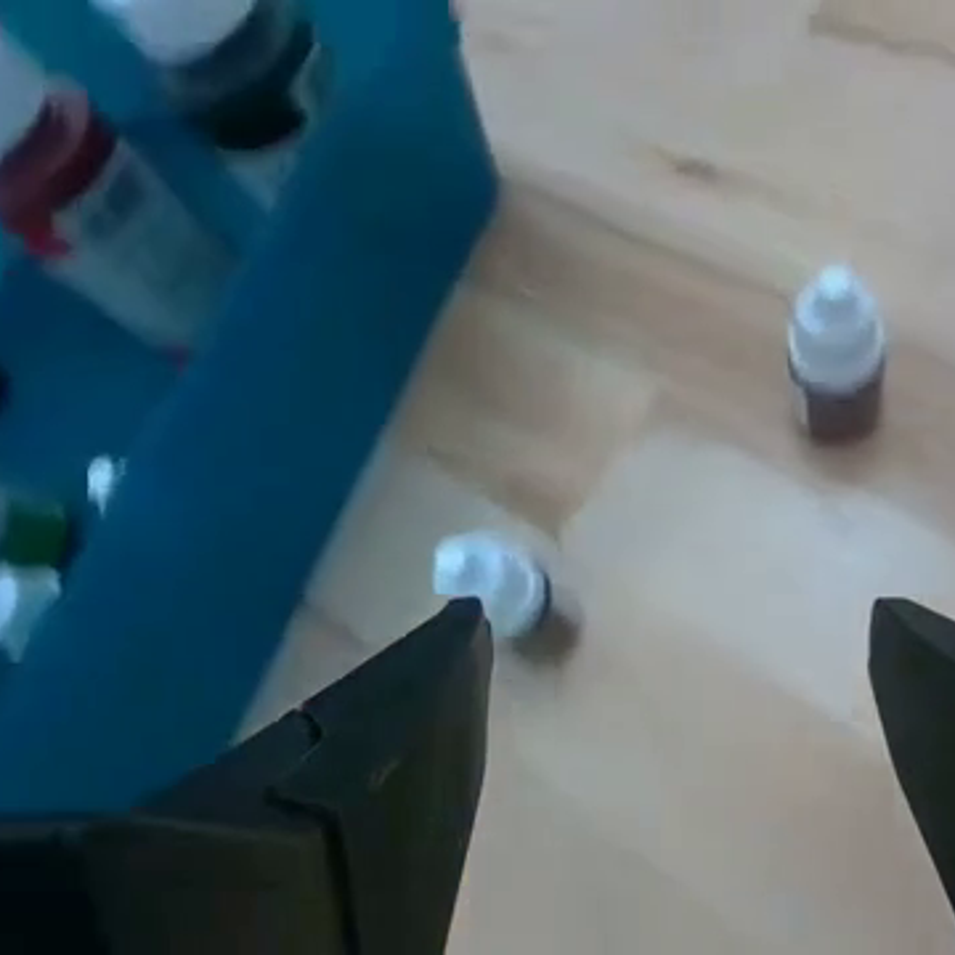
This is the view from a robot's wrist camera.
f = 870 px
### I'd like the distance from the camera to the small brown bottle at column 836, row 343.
15.8 centimeters.

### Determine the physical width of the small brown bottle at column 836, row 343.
1.8 centimeters.

